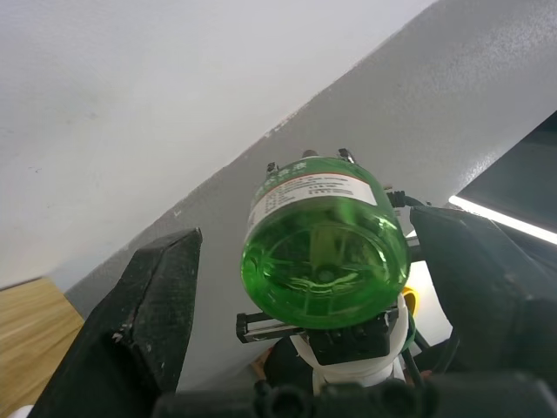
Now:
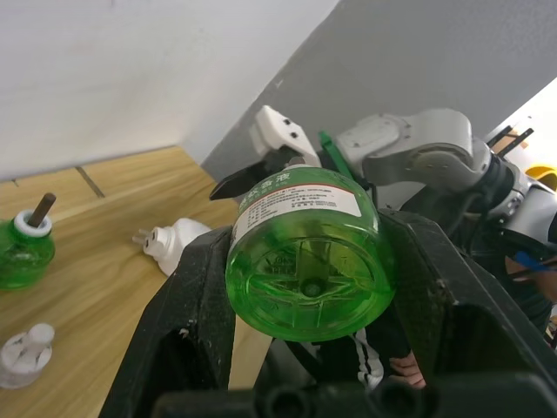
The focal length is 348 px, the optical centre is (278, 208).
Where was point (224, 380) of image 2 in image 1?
on the gripper
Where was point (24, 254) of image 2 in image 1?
out of view
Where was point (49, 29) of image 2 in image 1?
out of view
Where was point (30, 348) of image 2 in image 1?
out of view
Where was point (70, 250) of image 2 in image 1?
out of view
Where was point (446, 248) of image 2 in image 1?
on the gripper
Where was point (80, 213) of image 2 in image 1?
out of view
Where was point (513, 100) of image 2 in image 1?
hidden
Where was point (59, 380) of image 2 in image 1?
out of view
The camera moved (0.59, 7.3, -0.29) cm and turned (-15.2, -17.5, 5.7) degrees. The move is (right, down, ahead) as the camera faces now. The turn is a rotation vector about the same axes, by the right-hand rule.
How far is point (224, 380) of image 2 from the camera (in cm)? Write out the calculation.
Same point in image 1: it moves with the camera, so can't triangulate
Depth ≈ 7.4 cm
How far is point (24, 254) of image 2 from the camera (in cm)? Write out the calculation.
Same point in image 1: out of view, so can't triangulate
Depth ≈ 22.2 cm
